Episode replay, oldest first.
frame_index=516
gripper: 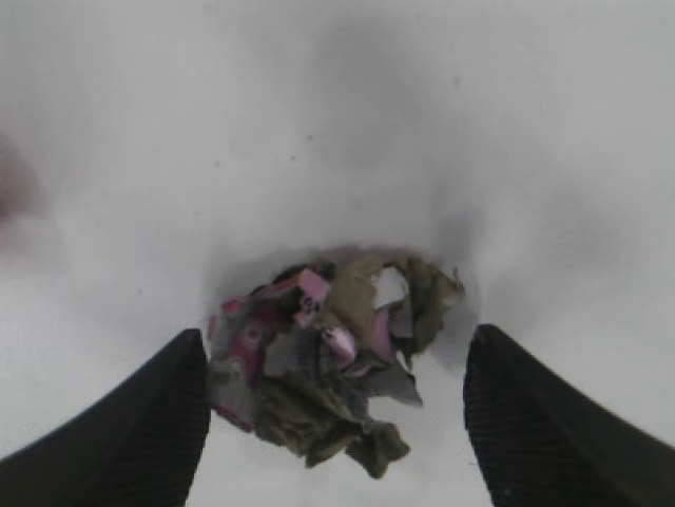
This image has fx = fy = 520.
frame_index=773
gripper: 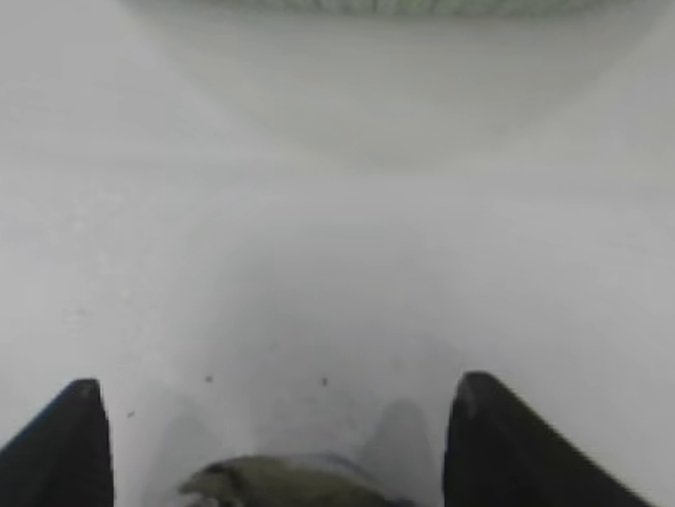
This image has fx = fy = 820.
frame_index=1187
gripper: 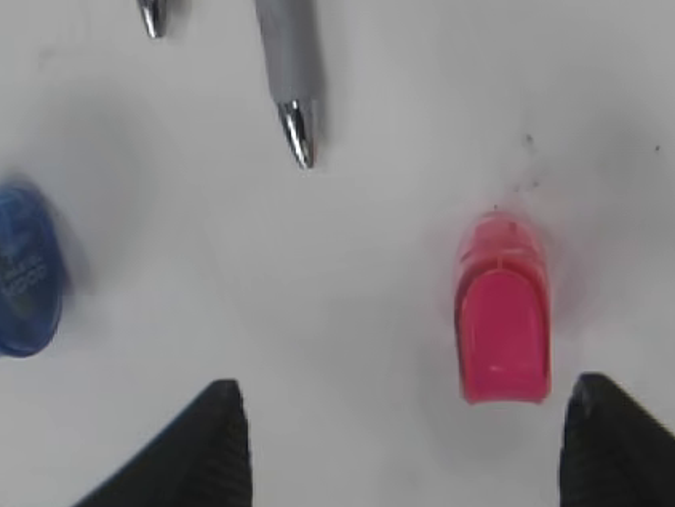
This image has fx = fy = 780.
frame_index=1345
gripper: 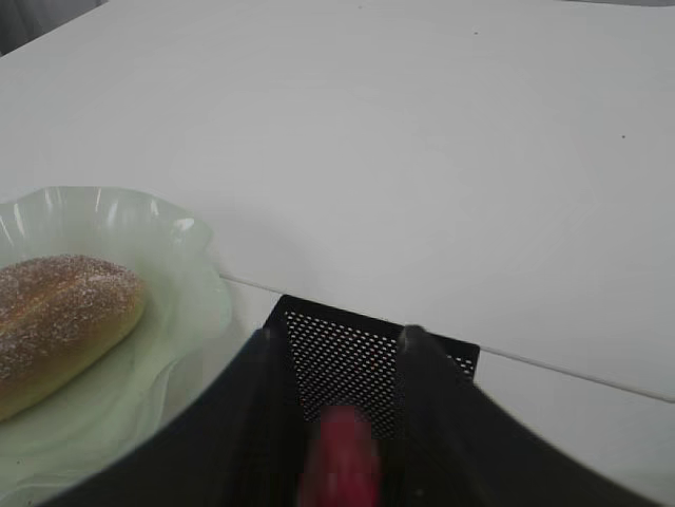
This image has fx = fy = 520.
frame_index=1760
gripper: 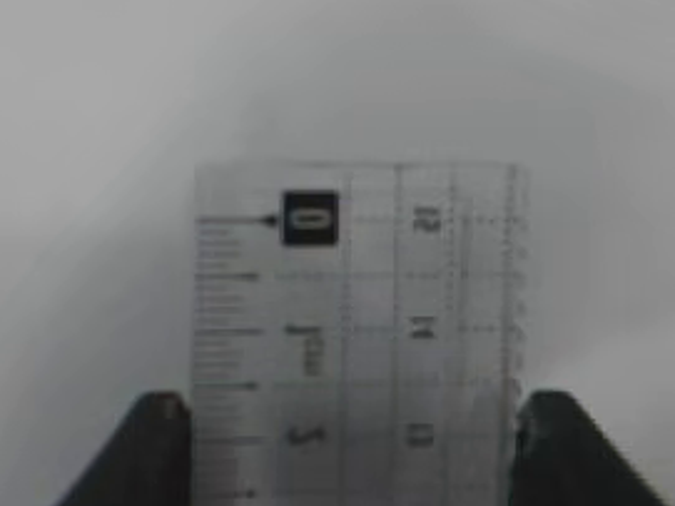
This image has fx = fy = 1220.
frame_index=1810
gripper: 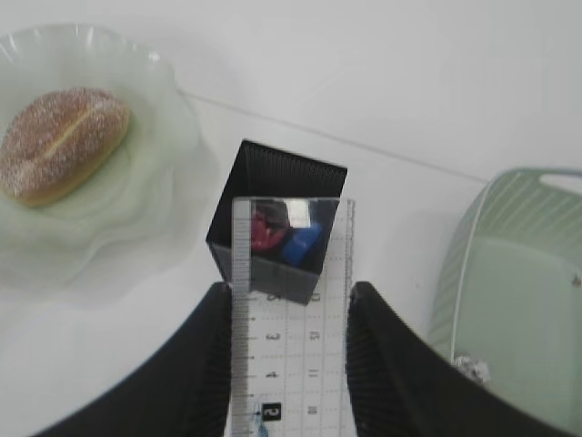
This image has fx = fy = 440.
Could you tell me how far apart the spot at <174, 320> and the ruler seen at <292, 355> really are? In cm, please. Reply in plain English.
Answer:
The distance of the spot at <174, 320> from the ruler seen at <292, 355> is about 26.0 cm.
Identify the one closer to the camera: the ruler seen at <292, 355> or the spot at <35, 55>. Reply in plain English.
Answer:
Of the ruler seen at <292, 355> and the spot at <35, 55>, the shallower in depth is the ruler seen at <292, 355>.
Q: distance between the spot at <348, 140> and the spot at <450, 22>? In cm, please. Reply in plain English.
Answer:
The segment joining the spot at <348, 140> and the spot at <450, 22> has a length of 17.9 cm.
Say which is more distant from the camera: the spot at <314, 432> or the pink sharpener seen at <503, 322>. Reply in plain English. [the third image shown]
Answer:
Out of the spot at <314, 432> and the pink sharpener seen at <503, 322>, the one further from the camera is the spot at <314, 432>.
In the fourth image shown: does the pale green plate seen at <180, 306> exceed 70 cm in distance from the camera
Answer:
no
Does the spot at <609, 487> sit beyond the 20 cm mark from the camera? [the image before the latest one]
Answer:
no
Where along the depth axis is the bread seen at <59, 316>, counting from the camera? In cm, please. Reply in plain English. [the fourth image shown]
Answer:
The photo places the bread seen at <59, 316> at a depth of 26.5 cm.
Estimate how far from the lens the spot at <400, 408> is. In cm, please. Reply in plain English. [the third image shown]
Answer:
Measured from the camera, the spot at <400, 408> is 20.1 cm away.
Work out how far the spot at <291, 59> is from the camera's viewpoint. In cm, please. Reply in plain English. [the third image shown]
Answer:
Along the camera's viewing axis, the spot at <291, 59> is 17.4 cm out.
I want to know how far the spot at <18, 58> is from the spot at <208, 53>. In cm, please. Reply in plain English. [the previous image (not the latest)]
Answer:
The estimated distance from the spot at <208, 53> to the spot at <18, 58> is 1.8 cm.
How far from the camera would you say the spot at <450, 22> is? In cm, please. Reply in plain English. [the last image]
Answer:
The camera depth at the spot at <450, 22> is 46.8 cm.
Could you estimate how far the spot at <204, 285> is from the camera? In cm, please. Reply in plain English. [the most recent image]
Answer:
The depth of the spot at <204, 285> is 36.2 cm.
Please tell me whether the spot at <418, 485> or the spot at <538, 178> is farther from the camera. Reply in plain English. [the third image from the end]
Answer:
Given the spot at <418, 485> and the spot at <538, 178>, the farther one from the lens is the spot at <538, 178>.
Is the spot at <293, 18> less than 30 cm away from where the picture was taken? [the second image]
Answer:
yes
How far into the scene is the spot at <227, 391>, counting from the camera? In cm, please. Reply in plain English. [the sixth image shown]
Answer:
The spot at <227, 391> has a depth from the camera of 10.0 cm.
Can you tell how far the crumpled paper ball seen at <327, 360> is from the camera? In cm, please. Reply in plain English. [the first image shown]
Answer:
The crumpled paper ball seen at <327, 360> is at a depth of 10.6 cm.
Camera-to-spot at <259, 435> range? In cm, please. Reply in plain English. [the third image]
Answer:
The spot at <259, 435> sits 21.1 cm from the camera.
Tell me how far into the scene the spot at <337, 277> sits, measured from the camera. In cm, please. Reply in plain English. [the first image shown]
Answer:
The distance between the lens and the spot at <337, 277> is 10.2 cm.
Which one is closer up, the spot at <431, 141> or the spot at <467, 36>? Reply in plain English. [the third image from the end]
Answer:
From the camera's viewpoint, the closer of the spot at <431, 141> and the spot at <467, 36> is the spot at <431, 141>.
